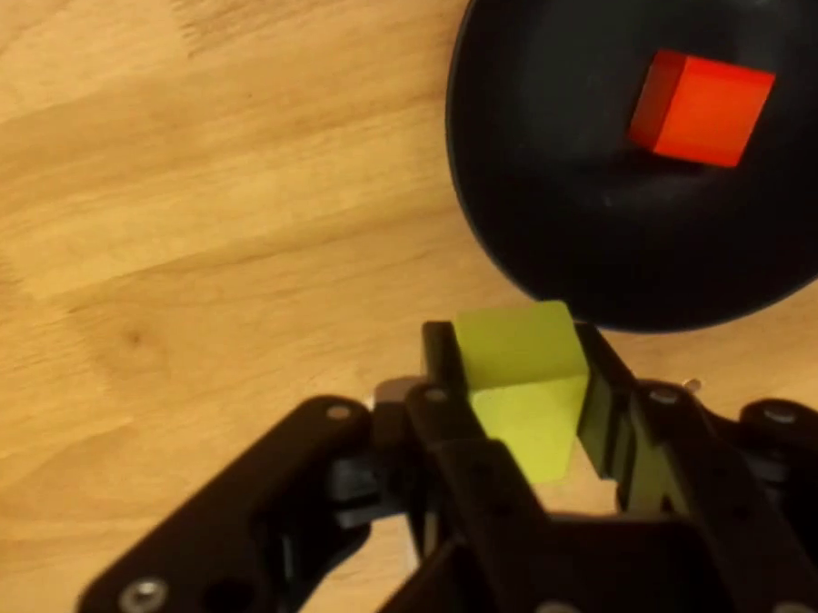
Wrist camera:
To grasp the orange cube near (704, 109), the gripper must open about 0.04 meters.
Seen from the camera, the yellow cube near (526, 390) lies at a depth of 0.15 meters.
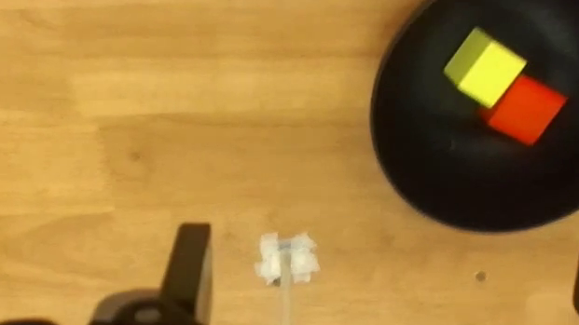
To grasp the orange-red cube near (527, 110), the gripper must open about 0.04 meters.
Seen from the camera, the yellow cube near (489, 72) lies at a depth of 0.43 meters.
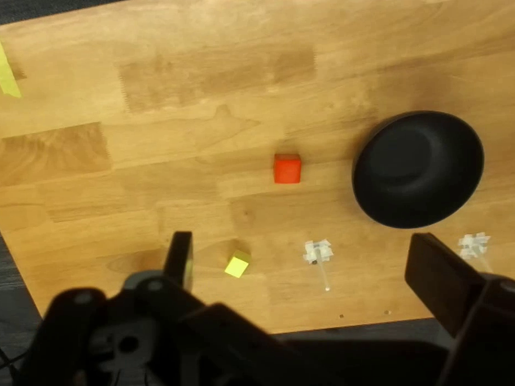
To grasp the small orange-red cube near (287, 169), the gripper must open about 0.04 meters.
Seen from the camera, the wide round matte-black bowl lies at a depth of 0.60 meters.
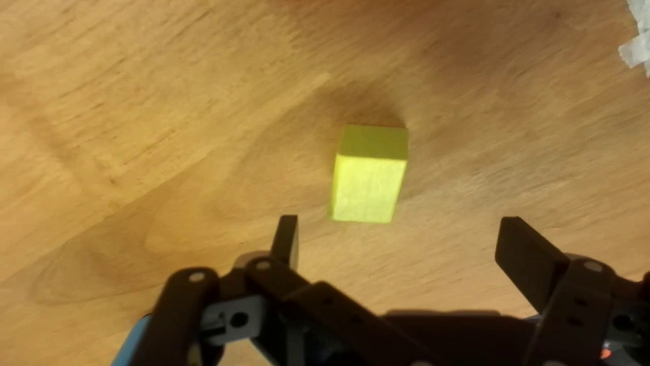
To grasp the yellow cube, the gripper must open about 0.03 meters.
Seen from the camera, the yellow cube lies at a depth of 0.15 meters.
